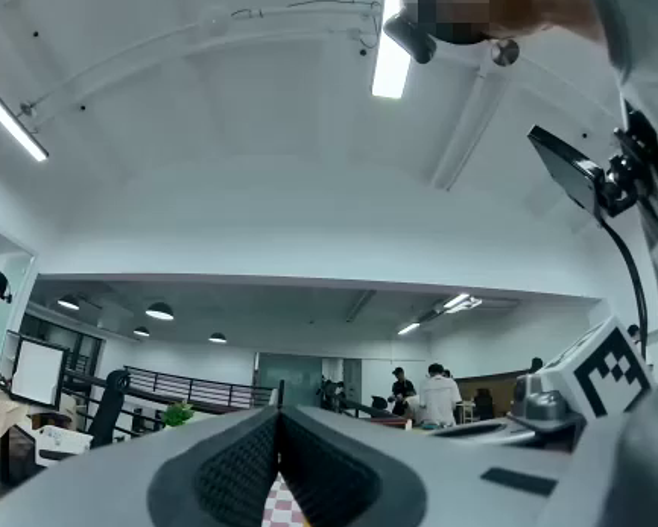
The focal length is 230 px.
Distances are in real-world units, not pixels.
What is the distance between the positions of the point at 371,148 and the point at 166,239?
2.553 m

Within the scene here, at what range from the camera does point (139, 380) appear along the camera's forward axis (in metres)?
5.655

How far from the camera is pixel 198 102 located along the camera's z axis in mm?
2014

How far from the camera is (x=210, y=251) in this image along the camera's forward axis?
2.086 m

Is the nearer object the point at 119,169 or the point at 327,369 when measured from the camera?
the point at 119,169

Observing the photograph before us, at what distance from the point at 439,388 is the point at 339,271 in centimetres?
192.0

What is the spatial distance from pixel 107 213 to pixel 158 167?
0.992 m

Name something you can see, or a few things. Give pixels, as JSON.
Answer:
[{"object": "checked cloth", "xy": [283, 517]}]

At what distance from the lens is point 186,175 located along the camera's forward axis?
2575 millimetres

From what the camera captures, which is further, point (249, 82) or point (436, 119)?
point (436, 119)

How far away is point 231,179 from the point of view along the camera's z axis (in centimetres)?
256.6

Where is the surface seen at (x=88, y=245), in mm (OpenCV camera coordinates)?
(-3074, -361, 2004)

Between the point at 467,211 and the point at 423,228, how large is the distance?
0.735 meters

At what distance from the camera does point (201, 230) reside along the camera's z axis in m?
2.205

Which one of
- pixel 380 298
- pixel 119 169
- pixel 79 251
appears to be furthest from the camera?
pixel 380 298

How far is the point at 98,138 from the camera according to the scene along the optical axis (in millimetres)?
1883

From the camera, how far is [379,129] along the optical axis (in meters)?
2.445

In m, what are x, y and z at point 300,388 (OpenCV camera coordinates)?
(-0.811, 4.026, 6.727)
